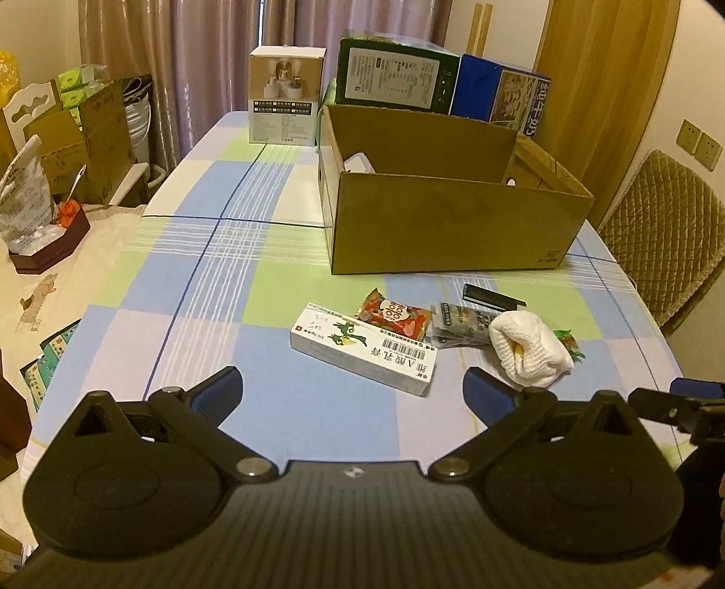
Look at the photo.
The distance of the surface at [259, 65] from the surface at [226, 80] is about 1.100 meters.
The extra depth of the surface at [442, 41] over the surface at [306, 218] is 0.761 meters.
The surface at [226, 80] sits 1.301 meters from the camera.
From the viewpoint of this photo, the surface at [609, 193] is 0.906 meters away.
